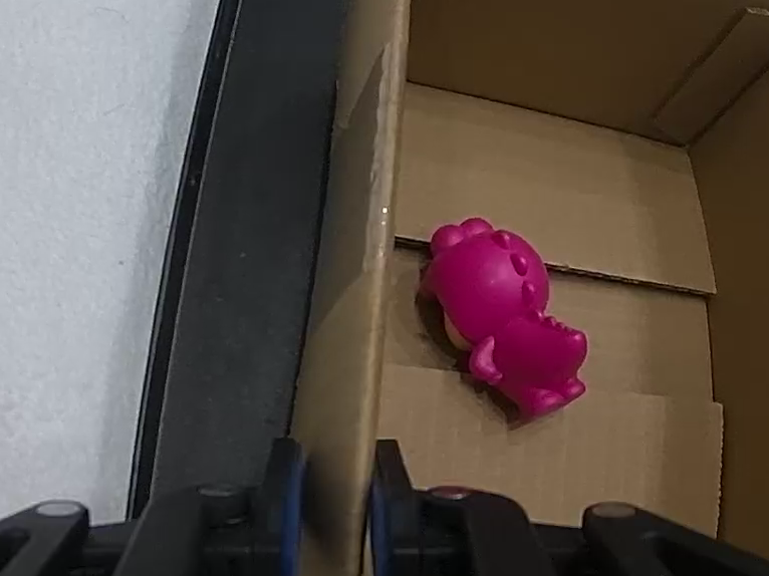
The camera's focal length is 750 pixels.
Give the 3D coordinates of the magenta dinosaur toy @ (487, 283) relative to the camera origin, in centimetres, with the axis convention x right, y down, z forward. (4.1, 0.0, 20.2)
